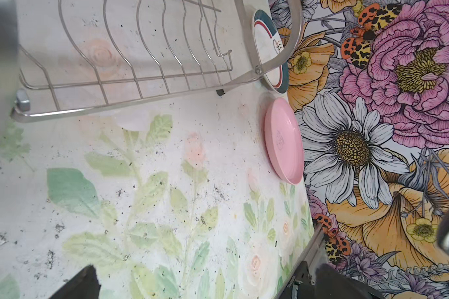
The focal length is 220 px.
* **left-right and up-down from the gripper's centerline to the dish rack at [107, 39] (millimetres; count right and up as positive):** [-108, 82]
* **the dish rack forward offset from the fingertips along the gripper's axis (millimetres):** 199
